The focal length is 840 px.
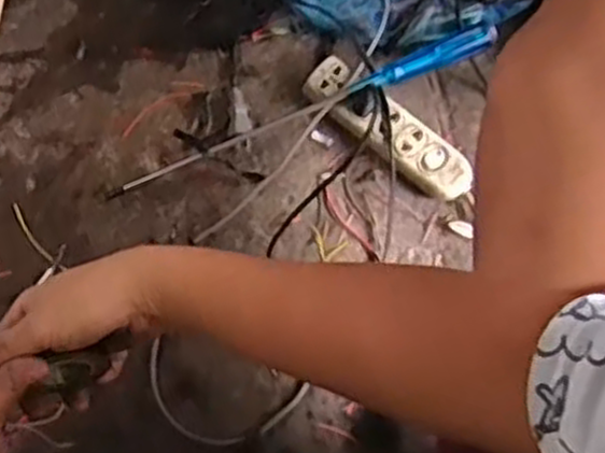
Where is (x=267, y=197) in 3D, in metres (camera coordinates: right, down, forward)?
(-0.036, -0.028, 0.812)

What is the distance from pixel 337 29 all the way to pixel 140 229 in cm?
27.6

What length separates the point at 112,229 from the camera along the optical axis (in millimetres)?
787

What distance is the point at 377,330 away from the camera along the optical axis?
0.392 metres

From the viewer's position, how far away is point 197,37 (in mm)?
840

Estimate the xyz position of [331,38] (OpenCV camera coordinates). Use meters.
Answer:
(0.025, -0.188, 0.855)

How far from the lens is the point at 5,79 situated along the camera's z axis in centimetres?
81.3

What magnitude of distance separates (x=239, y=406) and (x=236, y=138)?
0.255m

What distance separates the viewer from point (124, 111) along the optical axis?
822 millimetres

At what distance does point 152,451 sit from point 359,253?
0.869 ft

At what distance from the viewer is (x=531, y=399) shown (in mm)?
364

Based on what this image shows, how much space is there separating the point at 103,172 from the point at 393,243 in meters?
0.286

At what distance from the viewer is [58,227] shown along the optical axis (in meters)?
0.779

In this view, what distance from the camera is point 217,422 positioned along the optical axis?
75.1 centimetres

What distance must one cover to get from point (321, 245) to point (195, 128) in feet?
0.554

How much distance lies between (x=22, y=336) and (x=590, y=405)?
0.290 m

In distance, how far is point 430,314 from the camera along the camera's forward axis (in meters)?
0.384

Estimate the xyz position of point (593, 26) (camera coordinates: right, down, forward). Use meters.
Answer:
(0.171, -0.120, 0.540)
